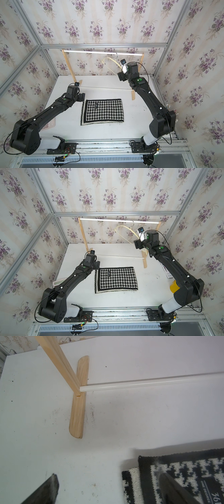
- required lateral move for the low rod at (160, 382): right
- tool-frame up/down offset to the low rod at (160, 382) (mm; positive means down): -29
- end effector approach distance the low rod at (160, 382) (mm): 219
